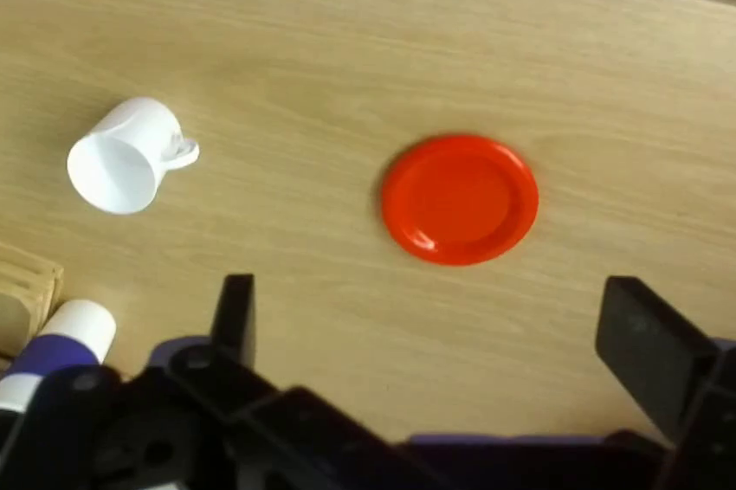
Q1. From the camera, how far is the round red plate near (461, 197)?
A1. around 56.3cm

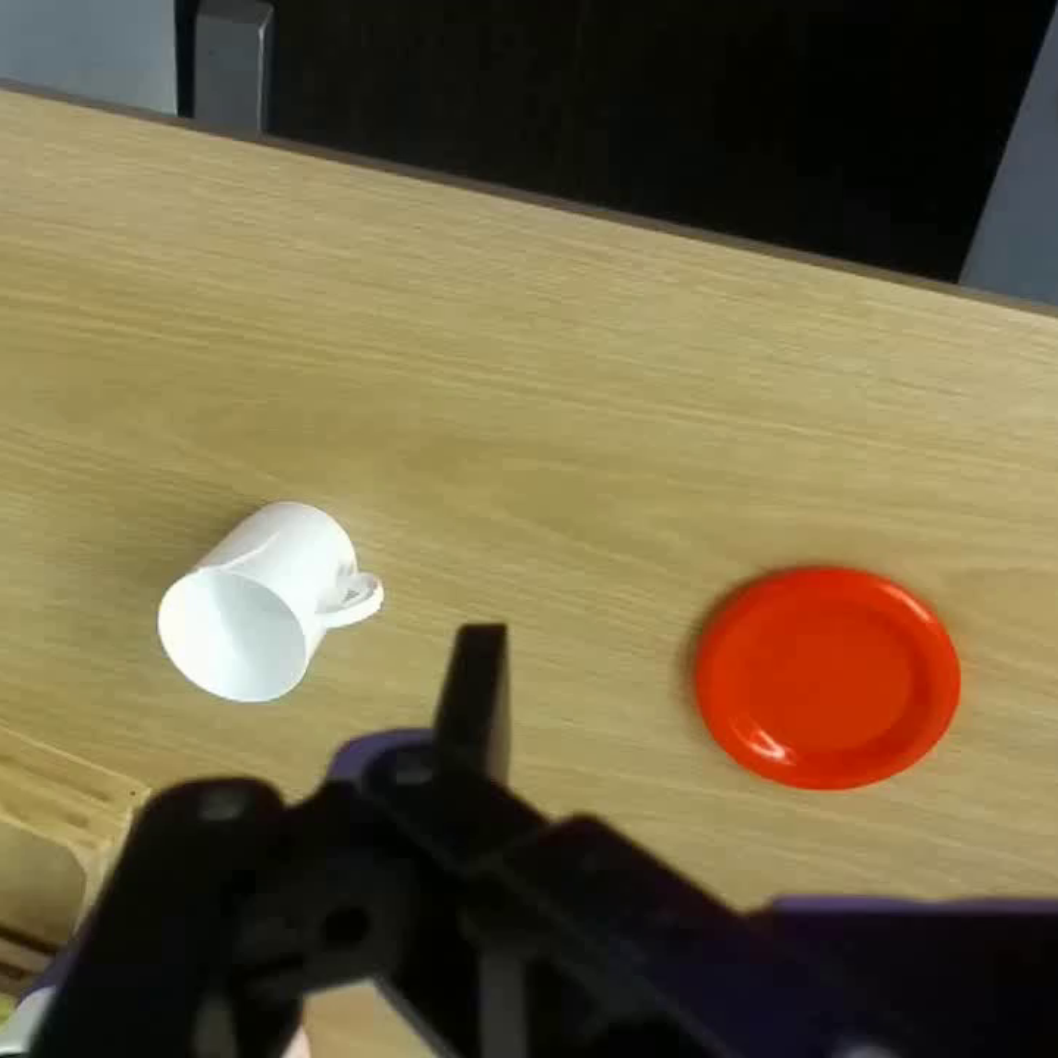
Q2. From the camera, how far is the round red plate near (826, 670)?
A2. around 56.0cm

